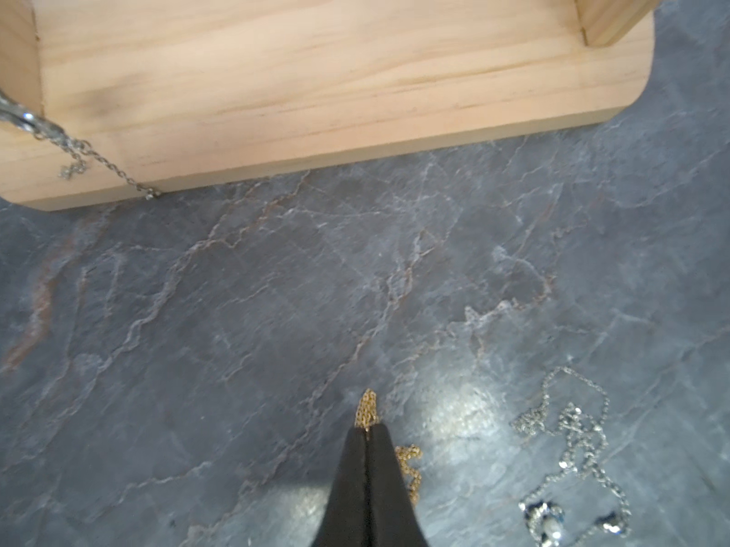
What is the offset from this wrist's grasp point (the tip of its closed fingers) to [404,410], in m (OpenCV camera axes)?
(0.017, -0.001, 0.021)

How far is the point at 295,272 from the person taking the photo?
11.8cm

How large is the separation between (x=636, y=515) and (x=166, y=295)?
0.195m

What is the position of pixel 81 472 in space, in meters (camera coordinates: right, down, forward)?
(-0.104, 0.068, 0.111)

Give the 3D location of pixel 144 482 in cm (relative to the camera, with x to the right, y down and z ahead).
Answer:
(-8.1, 7.1, 11.2)

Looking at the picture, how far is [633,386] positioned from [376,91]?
145 mm

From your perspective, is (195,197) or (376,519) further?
(195,197)

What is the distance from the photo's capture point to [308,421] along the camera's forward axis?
11.5cm

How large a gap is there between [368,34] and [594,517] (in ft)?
0.624

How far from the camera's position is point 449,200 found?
12.3cm

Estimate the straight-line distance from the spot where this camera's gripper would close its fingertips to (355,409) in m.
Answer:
0.021

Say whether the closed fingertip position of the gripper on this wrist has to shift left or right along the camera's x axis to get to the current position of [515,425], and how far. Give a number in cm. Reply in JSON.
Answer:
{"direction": "right", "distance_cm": 5.9}

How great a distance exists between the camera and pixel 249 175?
116 mm

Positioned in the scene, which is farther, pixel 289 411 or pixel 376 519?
pixel 289 411

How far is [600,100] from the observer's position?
116 mm

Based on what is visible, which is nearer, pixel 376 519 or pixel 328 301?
pixel 376 519

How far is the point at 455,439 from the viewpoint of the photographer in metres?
0.118

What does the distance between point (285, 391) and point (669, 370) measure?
5.89 inches

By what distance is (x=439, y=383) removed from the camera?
0.388 ft

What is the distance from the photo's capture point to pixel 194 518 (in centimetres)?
11.2

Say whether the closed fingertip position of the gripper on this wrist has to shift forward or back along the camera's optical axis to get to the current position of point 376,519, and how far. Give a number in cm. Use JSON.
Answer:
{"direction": "back", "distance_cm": 3.3}

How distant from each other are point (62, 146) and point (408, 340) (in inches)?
5.03

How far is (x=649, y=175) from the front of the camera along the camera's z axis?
127 mm

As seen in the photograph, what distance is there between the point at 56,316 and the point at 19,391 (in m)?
0.028

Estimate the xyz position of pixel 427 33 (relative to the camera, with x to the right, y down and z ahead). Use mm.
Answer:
(23, -84, 114)
